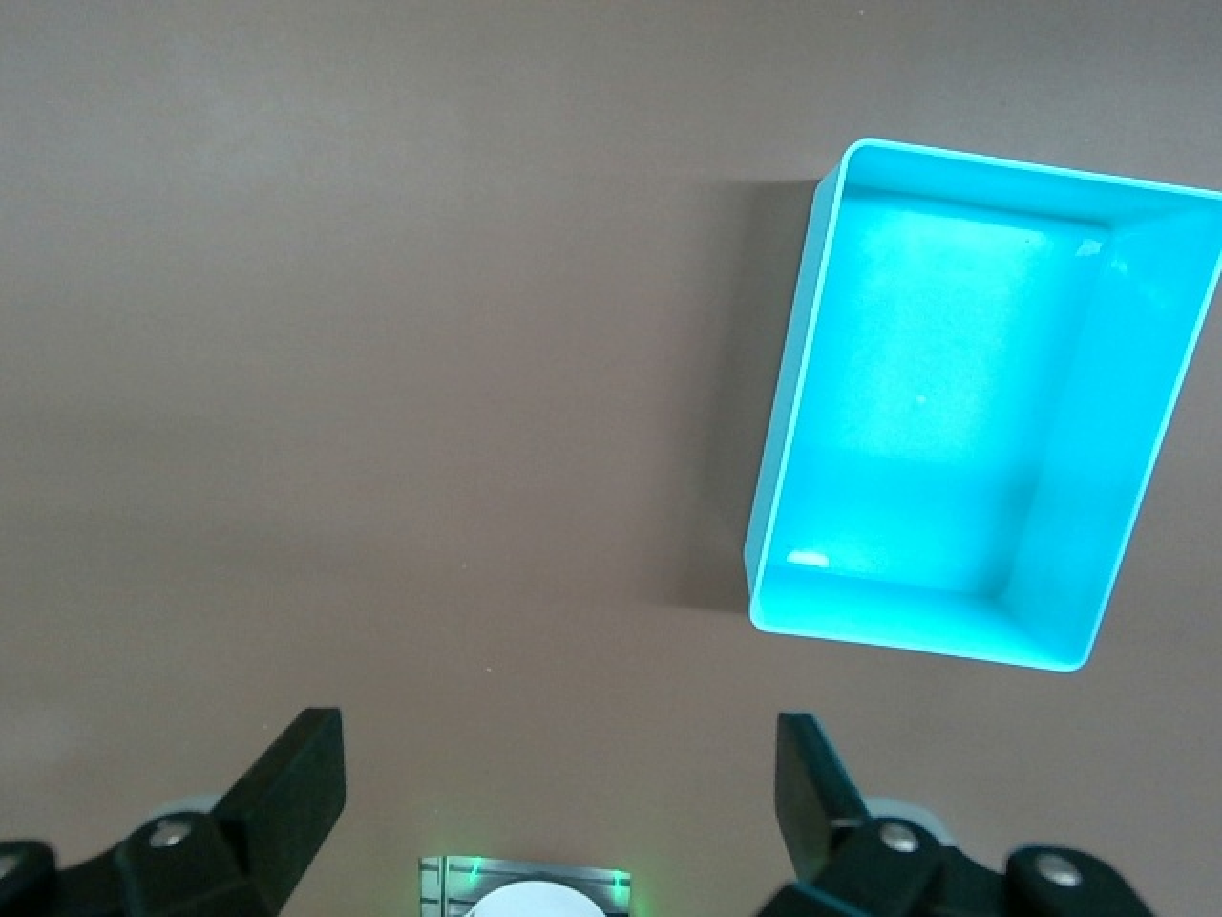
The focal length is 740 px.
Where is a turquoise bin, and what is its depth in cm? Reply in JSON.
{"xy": [999, 314], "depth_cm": 55.0}
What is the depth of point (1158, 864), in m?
0.672
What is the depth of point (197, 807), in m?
0.677
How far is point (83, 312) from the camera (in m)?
0.567
